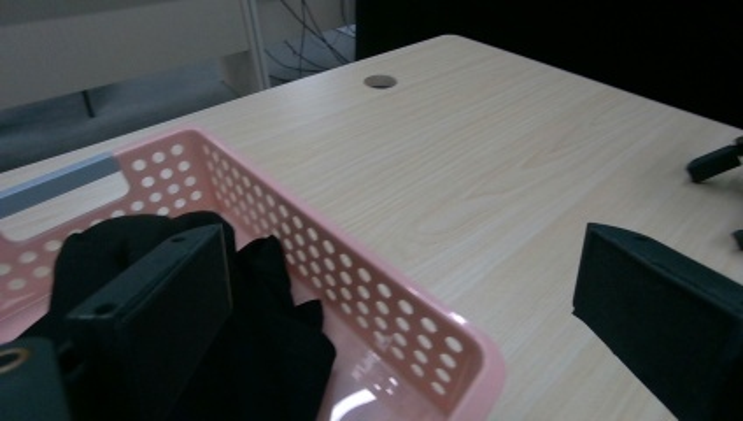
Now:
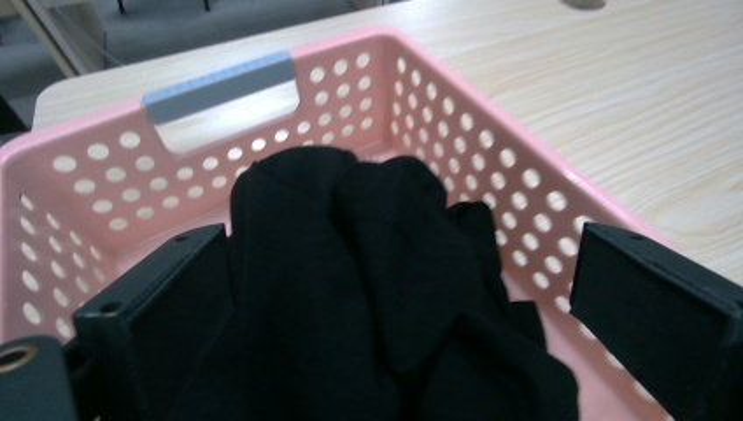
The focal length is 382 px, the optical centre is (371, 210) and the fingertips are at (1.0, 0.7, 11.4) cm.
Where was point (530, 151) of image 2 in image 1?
[291, 205]
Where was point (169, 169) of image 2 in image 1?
[11, 255]
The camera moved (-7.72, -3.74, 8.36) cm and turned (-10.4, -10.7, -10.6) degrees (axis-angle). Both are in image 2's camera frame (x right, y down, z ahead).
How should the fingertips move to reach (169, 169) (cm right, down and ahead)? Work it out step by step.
Same point in image 1: (11, 255)
Lens distortion: small
Without the rotation = (11, 255) rotated by (10.4, 10.7, 10.6) degrees = (128, 132)
Disparity in x = 128 - 169 = -41 px
Pixels from centre = 128 - 371 = -243 px
Depth = (focal length * move right - pixels from centre * move ahead) / disparity = (382 * (-7.72) - (-243) * 8.36) / (-41) = (-2949.04 - (-2031.48)) / (-41) = -917.56 / (-41) = 22.4 cm
Right of the camera ≈ -12.0 cm
Down from the camera ≈ -2.5 cm
Offset = (right, down, depth) - fingertips = (-12.0, -2.5, 22.4) - (1.0, 0.7, 11.4) = (-13.0, -3.2, 11.0) cm
Between the fingers? no
